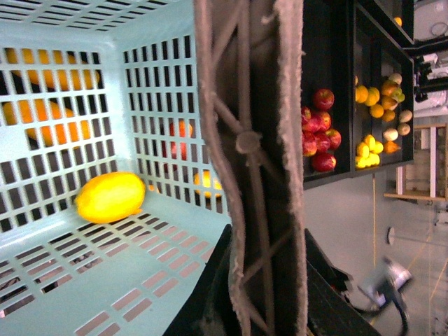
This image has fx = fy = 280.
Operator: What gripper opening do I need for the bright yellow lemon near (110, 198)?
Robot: About 54 mm
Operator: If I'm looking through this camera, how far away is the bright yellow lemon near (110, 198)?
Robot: About 310 mm
